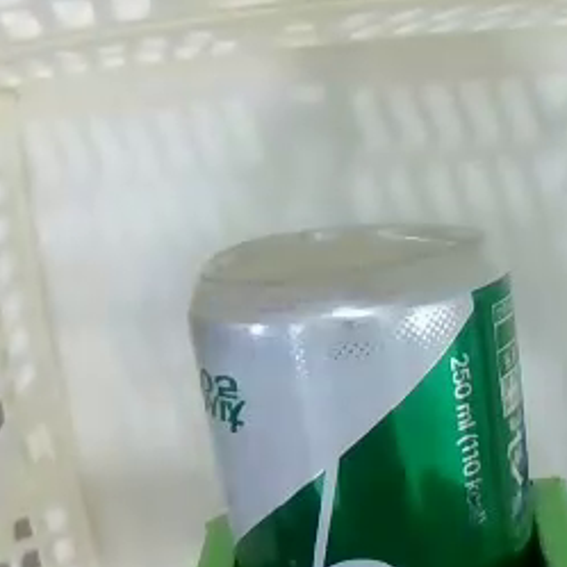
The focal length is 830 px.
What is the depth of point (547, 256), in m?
0.251
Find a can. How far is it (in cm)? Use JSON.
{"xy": [356, 344], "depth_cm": 10.9}
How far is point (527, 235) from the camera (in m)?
0.250
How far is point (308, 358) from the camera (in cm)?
10.9
